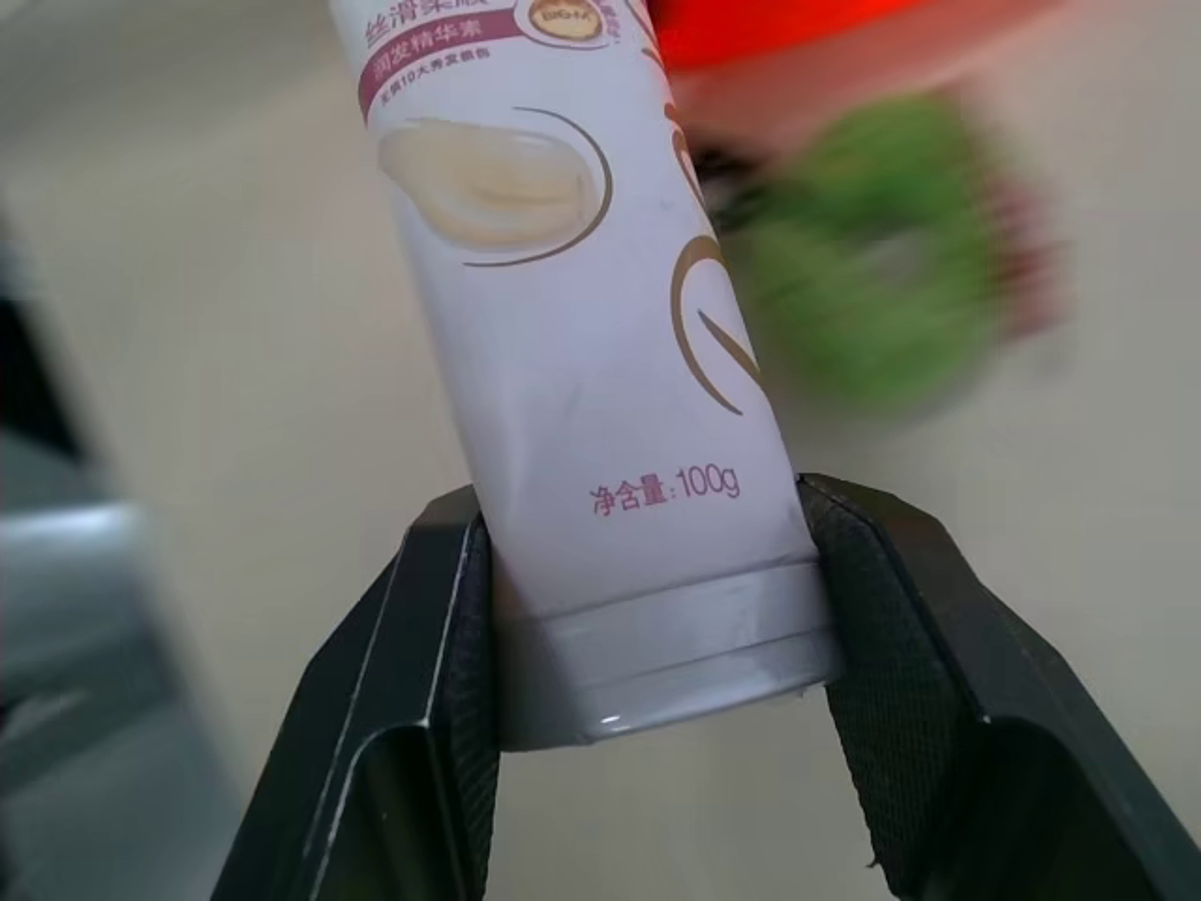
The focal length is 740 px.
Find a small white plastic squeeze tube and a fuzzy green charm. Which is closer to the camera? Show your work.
Small white plastic squeeze tube: pixel (627, 458), depth ≈ 8.0 cm
Fuzzy green charm: pixel (866, 258), depth ≈ 16.6 cm
Comparison: 8.0 < 16.6
Closer to the camera: small white plastic squeeze tube
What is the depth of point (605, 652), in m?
0.074
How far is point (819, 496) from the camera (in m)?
0.087
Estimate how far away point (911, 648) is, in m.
0.064
